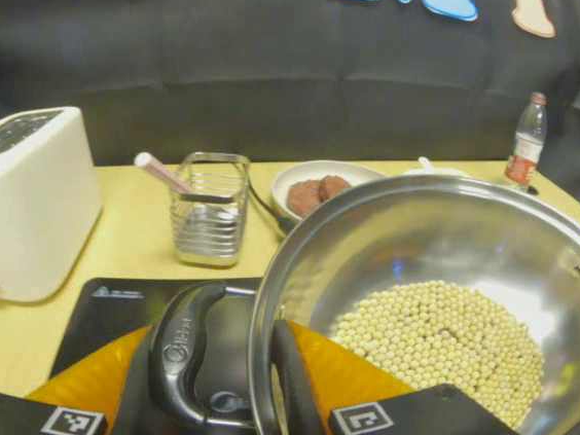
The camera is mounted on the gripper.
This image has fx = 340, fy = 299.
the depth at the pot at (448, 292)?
Approximately 24.3 cm.
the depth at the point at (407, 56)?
Approximately 53.7 cm.
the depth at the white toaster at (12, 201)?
Approximately 20.5 cm.
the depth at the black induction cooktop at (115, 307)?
Approximately 27.0 cm.
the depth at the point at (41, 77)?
Approximately 39.3 cm.
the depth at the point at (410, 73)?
Approximately 55.8 cm.
